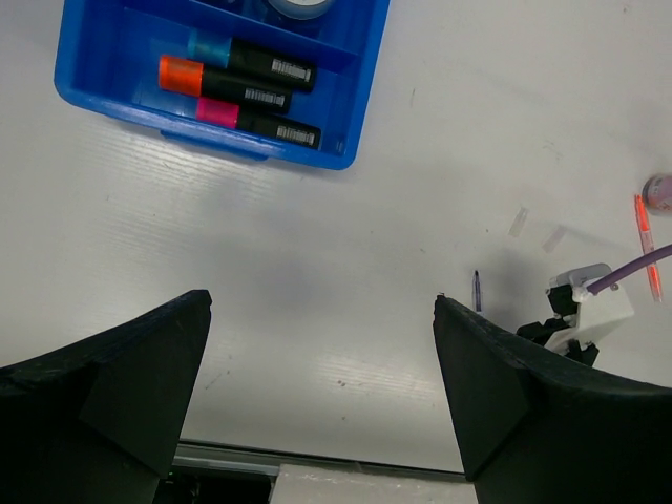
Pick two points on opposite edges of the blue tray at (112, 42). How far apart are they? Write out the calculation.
True span ≈ 20.0 cm
Edges: (59, 47), (370, 85)
Span in pixels = √((370 − 59)² + (85 − 47)²) = 313 px
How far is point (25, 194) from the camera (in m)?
0.328
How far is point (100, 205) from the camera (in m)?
0.343
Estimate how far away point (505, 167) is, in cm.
43.3
